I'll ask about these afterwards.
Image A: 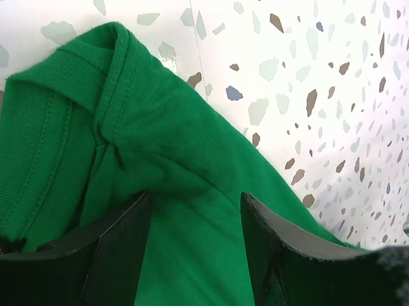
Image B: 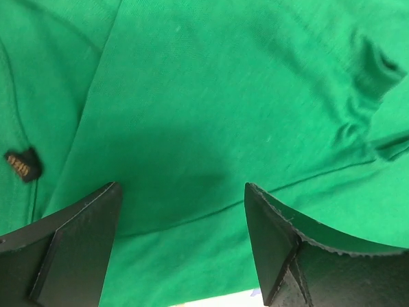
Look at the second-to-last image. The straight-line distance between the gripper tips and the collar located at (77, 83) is 85mm.
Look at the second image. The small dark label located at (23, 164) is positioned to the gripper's left.
